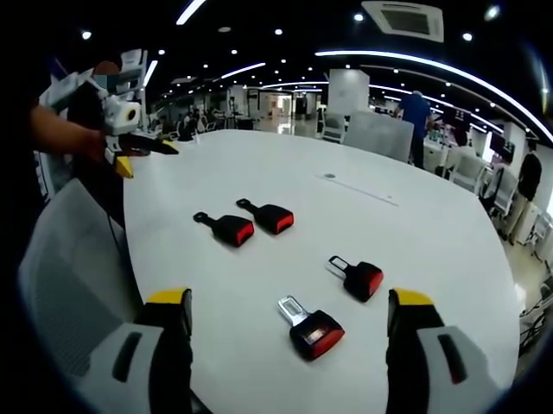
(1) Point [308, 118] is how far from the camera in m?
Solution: 5.858
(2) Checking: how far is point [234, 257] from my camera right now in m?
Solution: 0.285
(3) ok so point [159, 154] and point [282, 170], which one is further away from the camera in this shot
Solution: point [159, 154]
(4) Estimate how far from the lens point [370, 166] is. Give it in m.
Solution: 0.733
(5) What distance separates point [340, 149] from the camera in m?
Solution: 0.952
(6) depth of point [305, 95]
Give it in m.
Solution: 5.706
